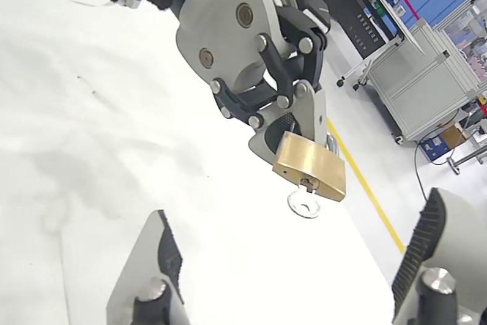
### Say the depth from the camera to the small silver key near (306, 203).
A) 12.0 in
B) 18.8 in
B) 18.8 in

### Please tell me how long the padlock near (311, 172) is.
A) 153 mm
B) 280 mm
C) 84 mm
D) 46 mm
D) 46 mm

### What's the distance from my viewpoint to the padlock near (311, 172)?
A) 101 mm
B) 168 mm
B) 168 mm

